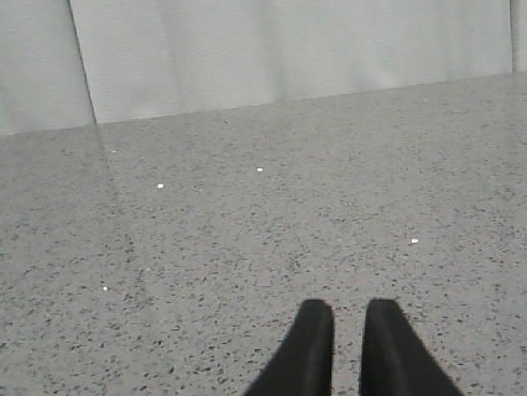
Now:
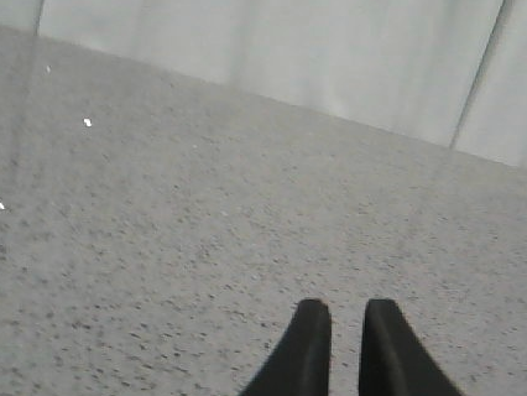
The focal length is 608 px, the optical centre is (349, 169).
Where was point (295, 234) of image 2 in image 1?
[377, 215]
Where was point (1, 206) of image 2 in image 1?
[106, 288]
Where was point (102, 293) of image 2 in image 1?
[212, 334]
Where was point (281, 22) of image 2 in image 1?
[301, 22]
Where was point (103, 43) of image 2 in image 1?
[155, 111]
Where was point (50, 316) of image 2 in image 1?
[172, 371]
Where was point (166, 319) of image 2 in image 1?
[276, 338]
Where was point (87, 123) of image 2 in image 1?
[160, 186]
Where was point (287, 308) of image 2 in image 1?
[387, 288]
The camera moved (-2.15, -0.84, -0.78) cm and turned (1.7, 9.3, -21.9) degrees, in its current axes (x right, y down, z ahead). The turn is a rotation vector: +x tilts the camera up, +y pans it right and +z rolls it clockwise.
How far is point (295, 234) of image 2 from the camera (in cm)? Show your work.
Same point in image 1: (377, 215)
Lens distortion: small
Corrected for the turn = (377, 215) rotated by (-1.7, -9.3, 21.9) degrees = (257, 222)
Shift in x = 257 - 295 = -38 px
Pixels from centre = 257 - 349 = -92 px
Depth = (focal length * move right - pixels from centre * move ahead) / shift = (608 * (-2.15) - (-92) * (-0.78)) / (-38) = (-1307.2 - 71.76) / (-38) = -1378.96 / (-38) = 36.3 cm
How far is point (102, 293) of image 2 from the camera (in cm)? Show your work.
Same point in image 1: (212, 334)
Lens distortion: small
Corrected for the turn = (212, 334) rotated by (-1.7, -9.3, 21.9) degrees = (44, 277)
Shift in x = 44 - 102 = -58 px
Pixels from centre = 44 - 349 = -305 px
Depth = (focal length * move right - pixels from centre * move ahead) / shift = (608 * (-2.15) - (-305) * (-0.78)) / (-58) = (-1307.2 - 237.9) / (-58) = -1545.1 / (-58) = 26.6 cm
